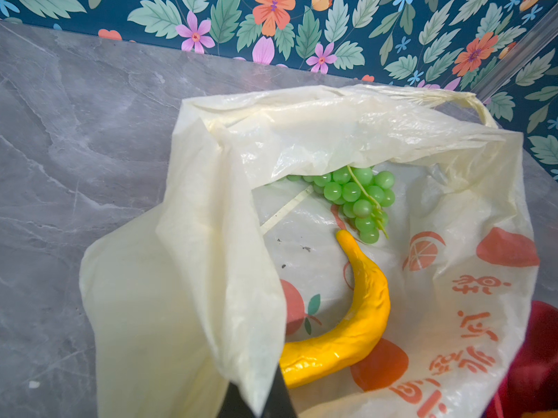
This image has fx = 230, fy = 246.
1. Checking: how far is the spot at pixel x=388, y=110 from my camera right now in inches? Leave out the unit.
7.8
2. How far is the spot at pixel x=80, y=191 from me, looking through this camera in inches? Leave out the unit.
7.9
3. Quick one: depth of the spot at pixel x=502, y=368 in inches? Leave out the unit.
5.5
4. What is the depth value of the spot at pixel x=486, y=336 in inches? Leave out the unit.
6.2
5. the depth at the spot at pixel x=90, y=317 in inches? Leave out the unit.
6.1
